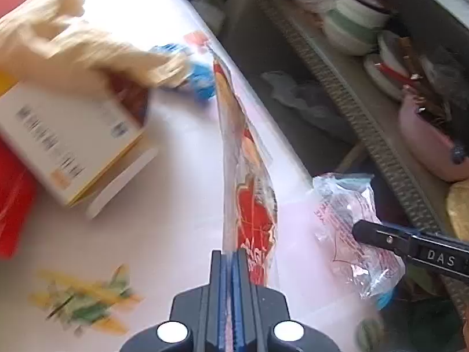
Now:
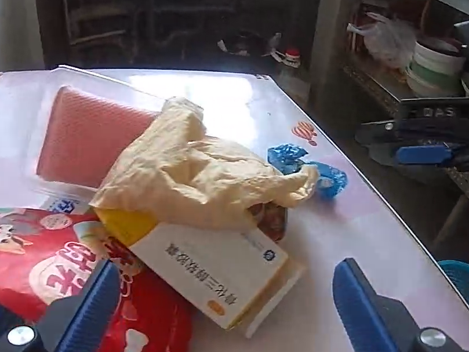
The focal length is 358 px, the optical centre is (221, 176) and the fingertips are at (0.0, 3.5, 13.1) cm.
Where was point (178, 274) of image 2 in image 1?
[27, 138]
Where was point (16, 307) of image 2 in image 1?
out of view
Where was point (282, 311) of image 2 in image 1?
[131, 196]
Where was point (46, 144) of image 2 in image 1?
out of view
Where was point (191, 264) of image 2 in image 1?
[41, 129]
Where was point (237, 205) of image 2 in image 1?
[83, 62]
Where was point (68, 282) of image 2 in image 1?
out of view
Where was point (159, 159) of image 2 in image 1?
[22, 16]
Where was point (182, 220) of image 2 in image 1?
[35, 80]
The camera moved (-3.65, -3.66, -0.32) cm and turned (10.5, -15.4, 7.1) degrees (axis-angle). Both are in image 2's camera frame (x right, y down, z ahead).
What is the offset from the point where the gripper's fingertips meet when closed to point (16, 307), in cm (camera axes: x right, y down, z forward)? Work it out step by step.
Same point in image 1: out of view, so can't triangulate
Depth: about 15.1 cm
Right of the camera: about -10.4 cm
Down from the camera: about 6.6 cm
Offset = (right, down, depth) - fingertips = (-10.4, 6.6, 15.1) - (0.0, 3.5, 13.1) = (-10.4, 3.1, 2.0) cm
If I closed now, would that point be between the fingertips? no
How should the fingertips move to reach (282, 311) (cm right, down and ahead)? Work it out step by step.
Same point in image 1: (131, 196)
Lens distortion: too large to triangulate
Depth: about 26.1 cm
Right of the camera: about 4.7 cm
Down from the camera: about 10.4 cm
Offset = (right, down, depth) - fingertips = (4.7, 10.4, 26.1) - (0.0, 3.5, 13.1) = (4.7, 6.9, 13.0) cm
If I closed now, would that point be between the fingertips? no
